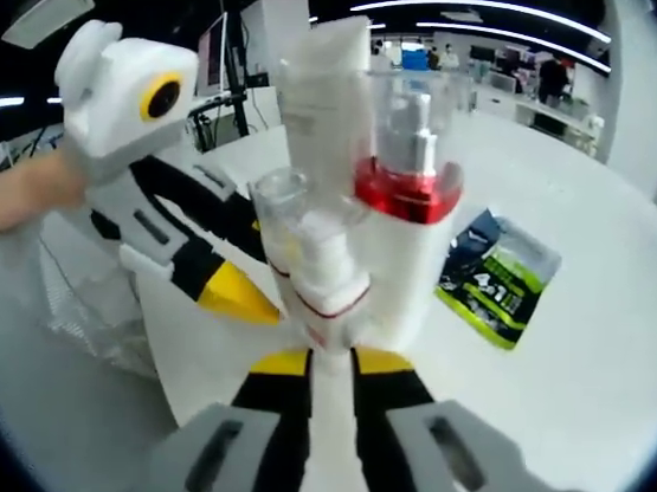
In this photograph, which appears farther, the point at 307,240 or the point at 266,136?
the point at 266,136

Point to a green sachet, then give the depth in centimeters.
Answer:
[495,266], 19.9 centimeters

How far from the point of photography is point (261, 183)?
0.102 m

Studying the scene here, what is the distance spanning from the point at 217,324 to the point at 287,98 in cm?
17.8

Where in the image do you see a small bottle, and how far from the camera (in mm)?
(326,274), 89 mm

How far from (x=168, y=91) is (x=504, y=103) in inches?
93.77

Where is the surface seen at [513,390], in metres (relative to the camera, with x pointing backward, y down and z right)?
(-0.116, 0.105, 0.129)

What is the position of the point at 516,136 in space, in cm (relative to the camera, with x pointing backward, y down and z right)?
(-52.3, -31.7, 55.5)

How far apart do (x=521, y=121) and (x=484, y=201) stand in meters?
2.461

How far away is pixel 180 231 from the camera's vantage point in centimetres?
11.3

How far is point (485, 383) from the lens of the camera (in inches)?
5.01

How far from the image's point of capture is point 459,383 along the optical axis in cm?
13.3

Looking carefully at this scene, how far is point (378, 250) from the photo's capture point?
94mm

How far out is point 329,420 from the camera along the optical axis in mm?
128

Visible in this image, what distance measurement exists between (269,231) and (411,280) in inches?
2.49

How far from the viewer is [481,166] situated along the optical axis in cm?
36.8

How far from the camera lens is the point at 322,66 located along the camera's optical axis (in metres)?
0.079

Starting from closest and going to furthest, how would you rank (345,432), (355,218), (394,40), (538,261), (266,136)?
1. (355,218)
2. (345,432)
3. (538,261)
4. (266,136)
5. (394,40)

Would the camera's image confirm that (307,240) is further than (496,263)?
No

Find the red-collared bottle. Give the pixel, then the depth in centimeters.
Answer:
[410, 202], 7.6 centimeters
